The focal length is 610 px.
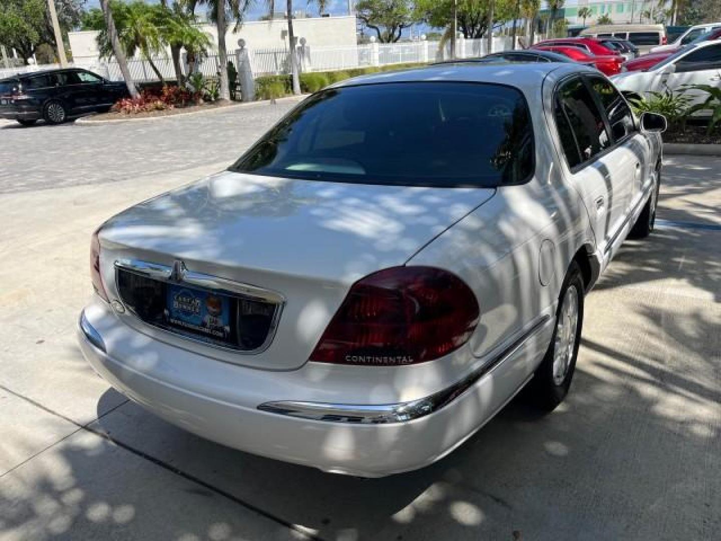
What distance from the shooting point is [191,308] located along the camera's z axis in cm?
229

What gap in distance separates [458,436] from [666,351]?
2.05 meters

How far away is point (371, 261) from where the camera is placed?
79.0 inches

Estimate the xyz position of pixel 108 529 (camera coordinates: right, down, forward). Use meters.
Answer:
(-1.01, 1.04, 2.47)

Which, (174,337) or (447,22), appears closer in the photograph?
(174,337)

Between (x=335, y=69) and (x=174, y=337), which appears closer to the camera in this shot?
(x=174, y=337)

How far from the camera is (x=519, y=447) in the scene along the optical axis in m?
2.83

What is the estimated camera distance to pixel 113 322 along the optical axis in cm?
264

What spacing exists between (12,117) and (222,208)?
66.1 feet

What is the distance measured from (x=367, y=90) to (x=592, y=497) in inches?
92.1

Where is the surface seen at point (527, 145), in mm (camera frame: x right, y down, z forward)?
(774, -582, 2846)

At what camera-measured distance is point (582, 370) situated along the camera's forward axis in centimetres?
346

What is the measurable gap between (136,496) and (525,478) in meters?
1.68

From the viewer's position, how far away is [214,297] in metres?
2.21

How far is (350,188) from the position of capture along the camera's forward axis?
270 centimetres

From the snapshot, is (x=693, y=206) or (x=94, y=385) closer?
(x=94, y=385)

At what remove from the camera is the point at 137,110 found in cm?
1998

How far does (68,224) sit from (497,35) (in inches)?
2003

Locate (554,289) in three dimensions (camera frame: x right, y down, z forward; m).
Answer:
(0.84, 0.08, 2.66)

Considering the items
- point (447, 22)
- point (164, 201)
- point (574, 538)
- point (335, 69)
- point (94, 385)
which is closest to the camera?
point (574, 538)

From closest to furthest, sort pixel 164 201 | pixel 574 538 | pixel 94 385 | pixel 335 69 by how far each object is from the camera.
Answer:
pixel 574 538 < pixel 164 201 < pixel 94 385 < pixel 335 69

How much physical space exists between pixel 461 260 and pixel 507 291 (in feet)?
0.93

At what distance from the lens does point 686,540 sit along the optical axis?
7.38ft
